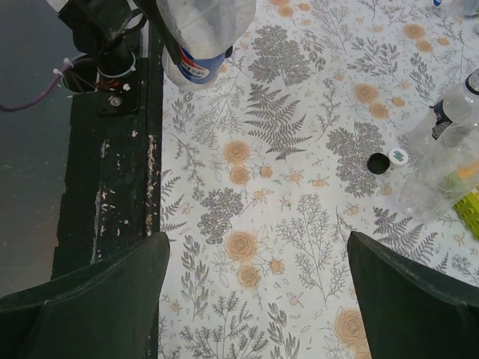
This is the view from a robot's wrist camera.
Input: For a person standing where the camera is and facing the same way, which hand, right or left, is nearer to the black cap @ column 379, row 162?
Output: Right.
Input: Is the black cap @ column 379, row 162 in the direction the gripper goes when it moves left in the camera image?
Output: No.
